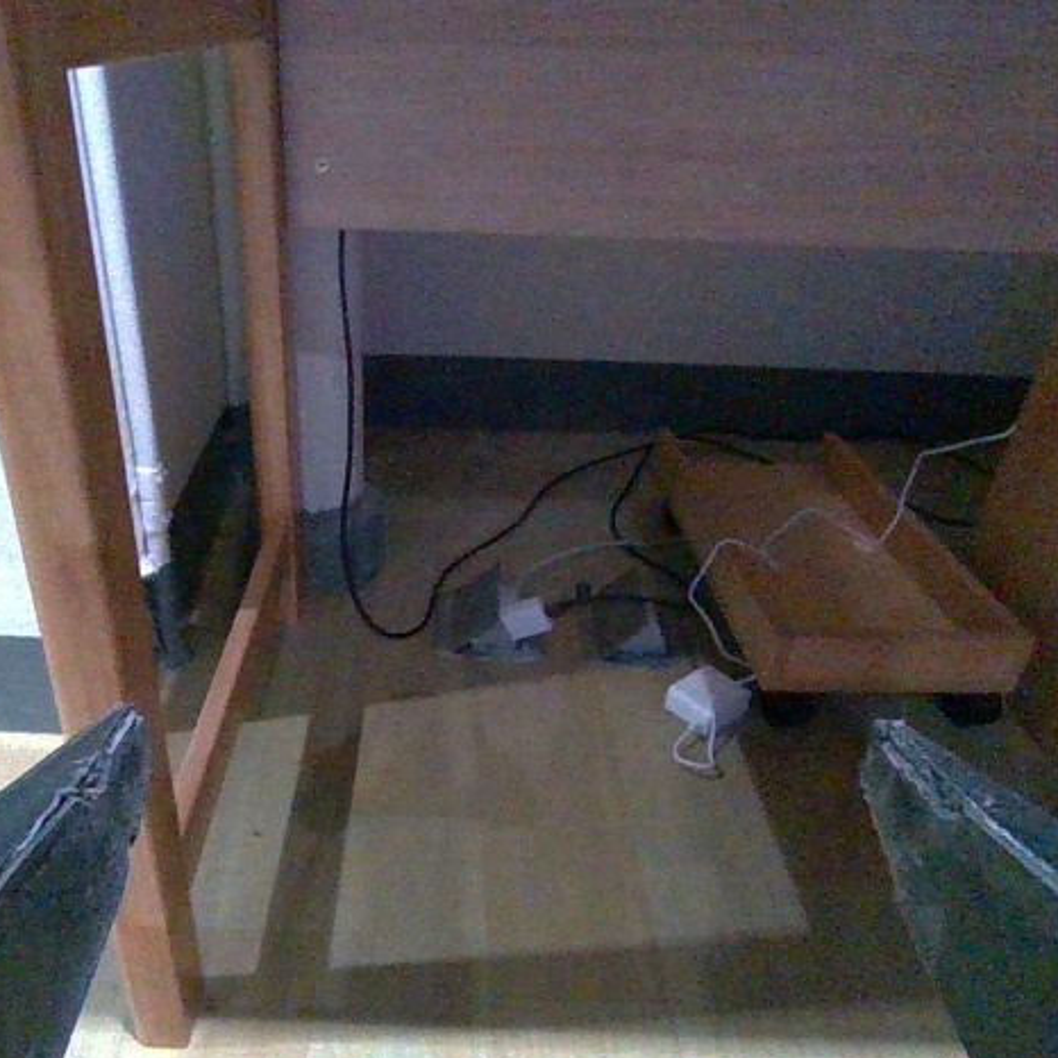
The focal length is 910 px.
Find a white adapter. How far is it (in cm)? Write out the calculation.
Pixel: (709, 698)
Edges: (682, 679), (733, 721)
Span in pixels = sqrt((733 - 682)^2 + (721 - 679)^2) = 66 px
Actual span: about 6.2 cm
Distance from the camera = focal length * actual span / span in pixels = 910 * 6.2 / 66 = 85.5 cm
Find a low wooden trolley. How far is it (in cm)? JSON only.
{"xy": [834, 580], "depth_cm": 91.6}
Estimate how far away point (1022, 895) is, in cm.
7.8
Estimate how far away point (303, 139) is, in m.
0.722
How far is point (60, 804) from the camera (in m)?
0.082
